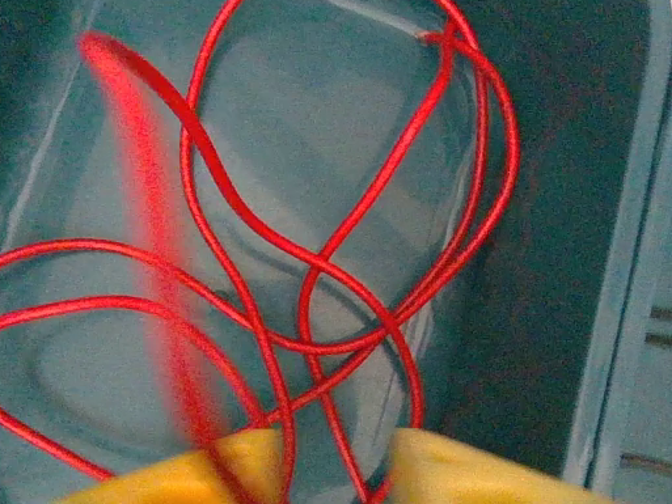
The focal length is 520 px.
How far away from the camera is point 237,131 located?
0.160 metres

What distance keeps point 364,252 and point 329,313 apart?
2.2 centimetres

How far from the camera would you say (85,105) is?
0.154 meters

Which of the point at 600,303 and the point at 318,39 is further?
the point at 318,39

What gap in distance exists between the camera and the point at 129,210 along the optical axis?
0.502 ft

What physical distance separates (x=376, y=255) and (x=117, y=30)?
105 mm

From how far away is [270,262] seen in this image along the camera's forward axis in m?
0.157

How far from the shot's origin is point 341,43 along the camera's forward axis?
0.168 metres

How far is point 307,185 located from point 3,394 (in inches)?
4.20

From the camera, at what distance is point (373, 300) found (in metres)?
0.151

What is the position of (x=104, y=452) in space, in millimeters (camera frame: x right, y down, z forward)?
(-67, 58, 144)

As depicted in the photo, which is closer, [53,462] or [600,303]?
[600,303]

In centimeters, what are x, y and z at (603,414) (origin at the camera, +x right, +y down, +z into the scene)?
(5.3, 3.3, 10.2)

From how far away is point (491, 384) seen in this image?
0.132 metres

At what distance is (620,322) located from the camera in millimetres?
105

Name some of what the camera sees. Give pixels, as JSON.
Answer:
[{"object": "red cable", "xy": [343, 152]}]

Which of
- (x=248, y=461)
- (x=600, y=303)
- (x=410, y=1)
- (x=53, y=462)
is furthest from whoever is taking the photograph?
(x=410, y=1)

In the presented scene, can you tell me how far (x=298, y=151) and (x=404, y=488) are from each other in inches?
4.28
